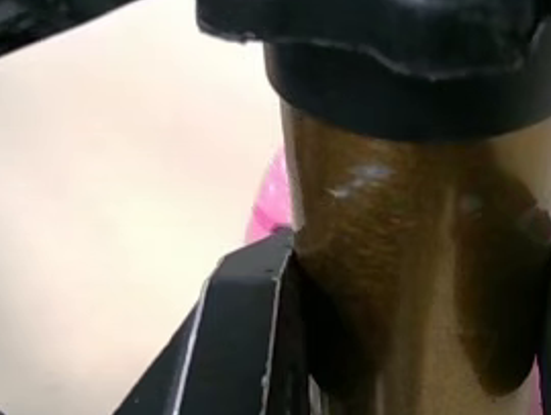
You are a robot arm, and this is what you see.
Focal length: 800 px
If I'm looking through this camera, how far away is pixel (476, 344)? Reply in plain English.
The range from the camera to pixel (476, 344) is 3.2 inches.
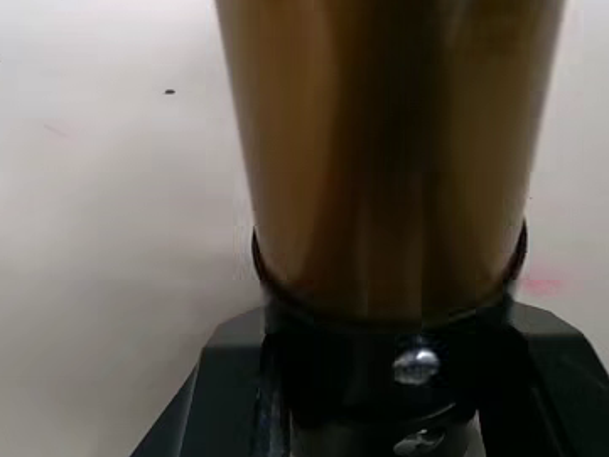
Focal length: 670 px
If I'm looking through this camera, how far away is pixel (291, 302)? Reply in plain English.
The range from the camera to pixel (291, 302) is 2.8 inches.
